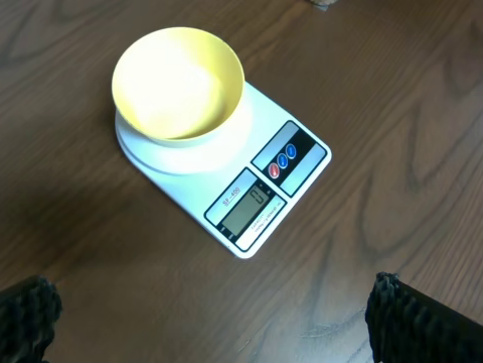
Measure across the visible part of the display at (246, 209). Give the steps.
Real size ≈ 5.0 cm
Edges: (229, 229), (262, 191)
Size in pixels = √((262 - 229)² + (229 - 191)²) = 50 px
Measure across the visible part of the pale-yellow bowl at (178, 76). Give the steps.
Real size ≈ 11.1 cm
Edges: (136, 42), (220, 126)
Size in pixels = √((220 - 136)² + (126 - 42)²) = 119 px
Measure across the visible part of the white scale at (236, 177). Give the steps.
Real size ≈ 15.1 cm
Edges: (172, 199), (261, 93)
Size in pixels = √((261 - 172)² + (199 - 93)²) = 138 px
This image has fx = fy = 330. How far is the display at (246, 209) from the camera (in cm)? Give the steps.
Distance from the camera = focal length · real size / size in pixels = 330 · 5.0 / 50 = 33.0 cm
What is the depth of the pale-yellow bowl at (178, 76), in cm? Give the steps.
Distance from the camera = focal length · real size / size in pixels = 330 · 11.1 / 119 = 30.8 cm
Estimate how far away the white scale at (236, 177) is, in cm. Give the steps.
Distance from the camera = focal length · real size / size in pixels = 330 · 15.1 / 138 = 36.1 cm
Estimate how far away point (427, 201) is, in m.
0.347
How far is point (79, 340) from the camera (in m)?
0.297
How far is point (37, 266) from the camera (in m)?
0.317
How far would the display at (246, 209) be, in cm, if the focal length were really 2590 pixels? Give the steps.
Distance from the camera = focal length · real size / size in pixels = 2590 · 5.0 / 50 = 259.0 cm
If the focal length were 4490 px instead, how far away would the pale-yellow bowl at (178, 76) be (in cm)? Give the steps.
Distance from the camera = focal length · real size / size in pixels = 4490 · 11.1 / 119 = 418.8 cm
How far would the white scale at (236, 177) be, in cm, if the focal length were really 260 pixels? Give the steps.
Distance from the camera = focal length · real size / size in pixels = 260 · 15.1 / 138 = 28.4 cm
